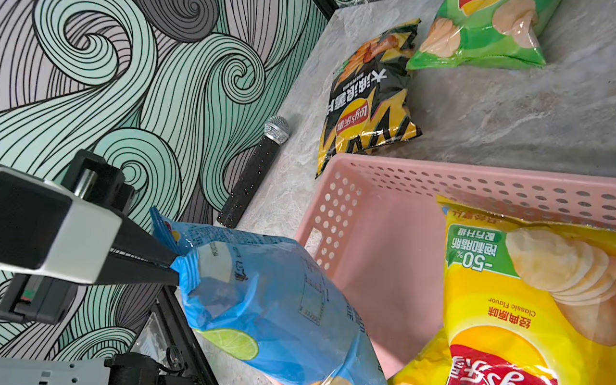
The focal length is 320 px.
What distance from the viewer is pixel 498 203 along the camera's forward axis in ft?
0.939

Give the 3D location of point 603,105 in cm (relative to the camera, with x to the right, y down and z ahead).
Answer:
(27.7, -7.5, 29.5)

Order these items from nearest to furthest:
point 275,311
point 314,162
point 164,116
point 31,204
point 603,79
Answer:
point 31,204 → point 275,311 → point 603,79 → point 314,162 → point 164,116

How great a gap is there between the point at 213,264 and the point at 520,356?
0.719 ft

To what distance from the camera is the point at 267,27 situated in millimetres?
743

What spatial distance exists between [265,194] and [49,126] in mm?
367

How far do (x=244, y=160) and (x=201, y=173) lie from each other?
0.103 m

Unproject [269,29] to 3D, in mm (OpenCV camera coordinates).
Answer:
(-82, -330, 745)

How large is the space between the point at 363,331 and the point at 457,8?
37.1 cm

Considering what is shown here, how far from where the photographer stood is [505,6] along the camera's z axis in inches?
13.84

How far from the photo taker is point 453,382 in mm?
234

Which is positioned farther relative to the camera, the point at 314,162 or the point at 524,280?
the point at 314,162

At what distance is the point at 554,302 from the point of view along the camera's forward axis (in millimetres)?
209

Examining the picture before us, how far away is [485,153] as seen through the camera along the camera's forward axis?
0.354 metres

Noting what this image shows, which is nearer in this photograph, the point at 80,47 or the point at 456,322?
the point at 456,322

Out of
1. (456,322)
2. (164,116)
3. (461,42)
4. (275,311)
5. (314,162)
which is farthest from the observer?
(164,116)

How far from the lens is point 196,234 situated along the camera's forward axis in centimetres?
25.0

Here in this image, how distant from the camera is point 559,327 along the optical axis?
202mm

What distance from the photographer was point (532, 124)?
33.3cm

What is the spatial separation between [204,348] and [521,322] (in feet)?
1.637

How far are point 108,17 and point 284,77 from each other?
346mm

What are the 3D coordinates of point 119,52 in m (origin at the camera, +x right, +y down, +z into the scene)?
(-0.326, -0.225, 0.605)

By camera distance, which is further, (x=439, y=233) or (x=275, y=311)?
(x=439, y=233)
